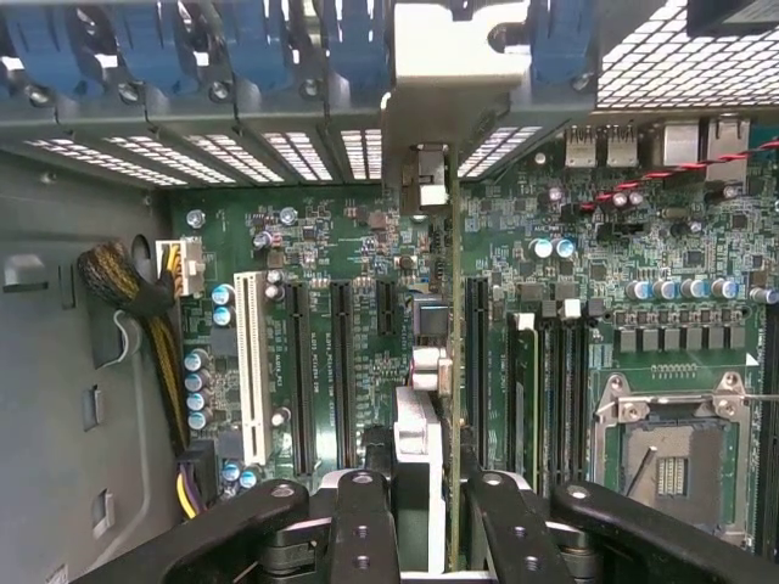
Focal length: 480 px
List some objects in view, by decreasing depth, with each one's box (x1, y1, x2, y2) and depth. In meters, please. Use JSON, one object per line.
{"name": "cylindrical capacitor", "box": [750, 287, 779, 305], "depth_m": 0.216}
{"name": "cylindrical capacitor", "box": [711, 279, 739, 299], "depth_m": 0.215}
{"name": "cylindrical capacitor", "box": [680, 279, 707, 299], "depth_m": 0.215}
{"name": "cylindrical capacitor", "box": [652, 280, 677, 301], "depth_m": 0.215}
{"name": "cylindrical capacitor", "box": [626, 281, 652, 302], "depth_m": 0.215}
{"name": "cylindrical capacitor", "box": [184, 370, 211, 393], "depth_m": 0.214}
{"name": "cylindrical capacitor", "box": [184, 348, 211, 372], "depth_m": 0.214}
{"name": "cylindrical capacitor", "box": [529, 238, 553, 259], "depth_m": 0.213}
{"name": "black expansion slot", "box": [465, 277, 489, 467], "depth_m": 0.212}
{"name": "cylindrical capacitor", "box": [213, 307, 235, 327], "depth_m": 0.212}
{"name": "black expansion slot", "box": [285, 282, 316, 474], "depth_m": 0.212}
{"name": "white PCI slot", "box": [234, 273, 271, 466], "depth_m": 0.211}
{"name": "black expansion slot", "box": [330, 281, 357, 468], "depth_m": 0.211}
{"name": "cylindrical capacitor", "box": [211, 283, 235, 307], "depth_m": 0.211}
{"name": "black yellow cable bundle", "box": [78, 242, 189, 456], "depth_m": 0.149}
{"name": "blue plastic clip", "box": [323, 0, 390, 89], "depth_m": 0.096}
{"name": "blue plastic clip", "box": [528, 0, 594, 84], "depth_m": 0.093}
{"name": "blue plastic clip", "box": [111, 1, 200, 96], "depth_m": 0.092}
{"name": "blue plastic clip", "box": [2, 6, 103, 99], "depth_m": 0.092}
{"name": "blue plastic clip", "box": [219, 0, 292, 91], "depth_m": 0.091}

